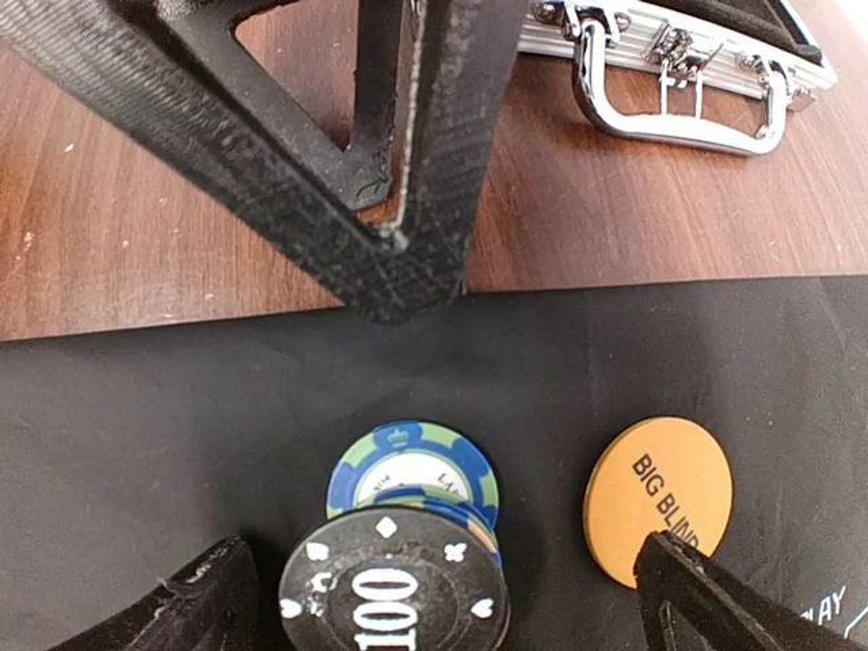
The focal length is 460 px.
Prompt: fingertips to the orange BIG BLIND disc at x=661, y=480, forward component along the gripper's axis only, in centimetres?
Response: Close to 2.1 centimetres.

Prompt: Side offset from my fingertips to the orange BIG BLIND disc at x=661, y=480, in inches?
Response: 2.3 inches to the right, more or less.

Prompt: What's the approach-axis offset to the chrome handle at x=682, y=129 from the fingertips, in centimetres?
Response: It's 9.4 centimetres.

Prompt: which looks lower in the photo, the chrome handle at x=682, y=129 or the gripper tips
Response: The gripper tips are lower in the photo.

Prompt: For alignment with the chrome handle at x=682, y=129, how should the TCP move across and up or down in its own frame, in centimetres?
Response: Go 8.6 centimetres to the right and 9.5 centimetres up.

